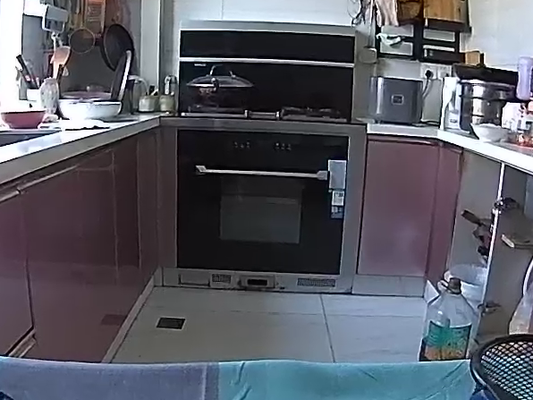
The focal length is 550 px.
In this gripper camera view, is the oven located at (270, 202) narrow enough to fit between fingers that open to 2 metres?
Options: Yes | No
Yes
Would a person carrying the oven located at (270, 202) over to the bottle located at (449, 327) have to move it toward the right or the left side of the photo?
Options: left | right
right
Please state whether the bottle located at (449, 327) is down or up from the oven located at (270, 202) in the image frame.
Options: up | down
down
